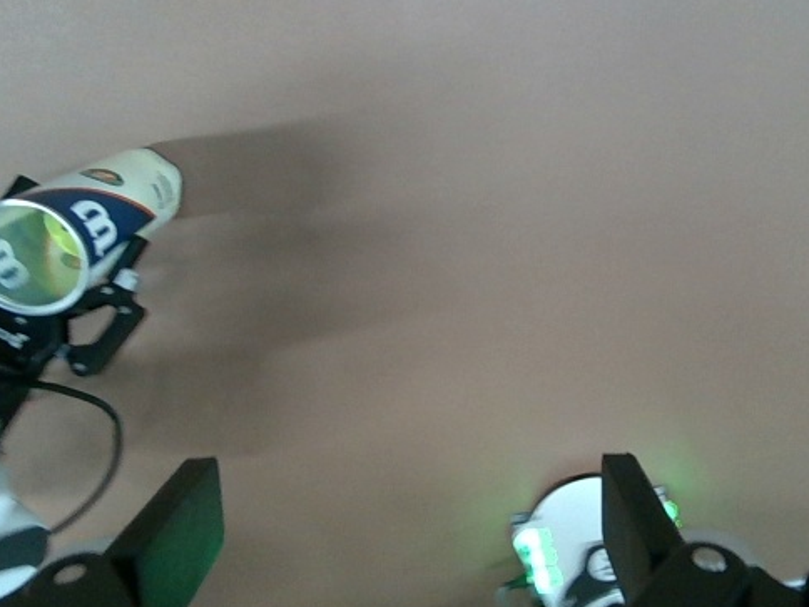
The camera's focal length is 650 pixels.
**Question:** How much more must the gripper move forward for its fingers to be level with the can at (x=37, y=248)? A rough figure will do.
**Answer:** 26 cm

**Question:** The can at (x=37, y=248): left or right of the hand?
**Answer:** left

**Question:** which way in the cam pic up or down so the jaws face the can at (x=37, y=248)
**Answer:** up

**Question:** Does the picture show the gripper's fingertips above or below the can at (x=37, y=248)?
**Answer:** below

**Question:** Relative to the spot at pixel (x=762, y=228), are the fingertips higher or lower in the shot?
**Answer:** lower

